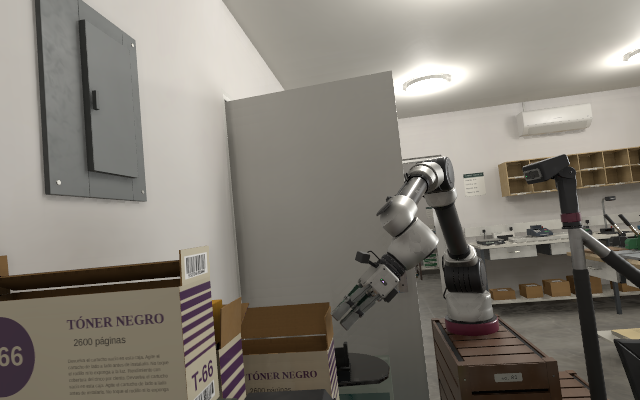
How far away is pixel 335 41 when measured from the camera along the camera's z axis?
2749mm

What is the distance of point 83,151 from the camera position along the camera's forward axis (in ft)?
3.10

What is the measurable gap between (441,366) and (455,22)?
230.4 cm

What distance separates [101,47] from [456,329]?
140.3 centimetres

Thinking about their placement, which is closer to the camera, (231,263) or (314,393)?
(314,393)

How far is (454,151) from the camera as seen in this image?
499.6cm

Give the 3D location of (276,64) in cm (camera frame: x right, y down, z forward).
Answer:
(-35.1, -109.3, 303.4)

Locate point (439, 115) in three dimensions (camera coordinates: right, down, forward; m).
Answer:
(1.603, -1.133, 5.047)

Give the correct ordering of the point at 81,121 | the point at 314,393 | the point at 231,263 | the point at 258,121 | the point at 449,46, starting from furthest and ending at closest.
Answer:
the point at 449,46, the point at 258,121, the point at 231,263, the point at 81,121, the point at 314,393

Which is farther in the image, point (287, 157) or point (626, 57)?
point (626, 57)

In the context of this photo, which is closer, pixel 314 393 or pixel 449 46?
pixel 314 393

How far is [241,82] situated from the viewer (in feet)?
7.61

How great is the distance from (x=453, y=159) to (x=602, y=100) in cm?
196.1

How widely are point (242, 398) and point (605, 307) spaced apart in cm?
507.0

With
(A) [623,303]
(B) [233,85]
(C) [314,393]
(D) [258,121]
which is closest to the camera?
(C) [314,393]

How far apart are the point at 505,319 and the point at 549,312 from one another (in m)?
0.57

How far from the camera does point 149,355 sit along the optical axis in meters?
0.54

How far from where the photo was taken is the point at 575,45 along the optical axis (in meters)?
3.26

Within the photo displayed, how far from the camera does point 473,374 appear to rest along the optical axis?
3.415 feet

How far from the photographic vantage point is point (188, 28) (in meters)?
1.66

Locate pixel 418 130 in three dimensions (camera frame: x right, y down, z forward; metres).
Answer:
(1.329, -0.938, 5.076)

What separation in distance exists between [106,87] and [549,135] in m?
5.22

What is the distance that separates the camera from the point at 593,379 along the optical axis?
100.7 cm
